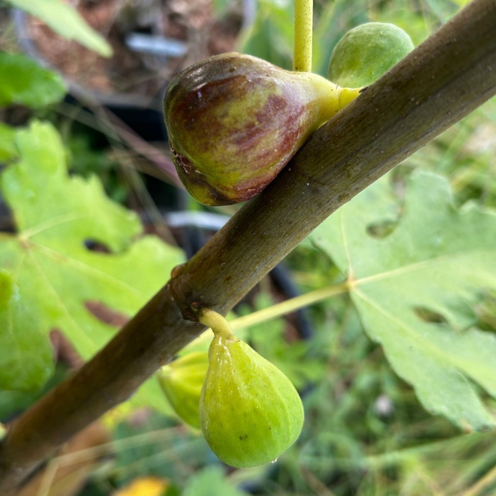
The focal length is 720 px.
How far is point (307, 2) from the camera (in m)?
0.206
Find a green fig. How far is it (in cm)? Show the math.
Position in the image: (242, 122)
Edges: (172, 156), (357, 89)
Size in pixels = √((357 - 172)² + (156 - 89)²) = 197 px
Physical size ≈ 5.0 cm
Distance from the camera = focal length · physical size / size in pixels = 720 · 5.0 / 197 = 18.3 cm
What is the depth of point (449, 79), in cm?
17.9
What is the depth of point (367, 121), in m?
0.189
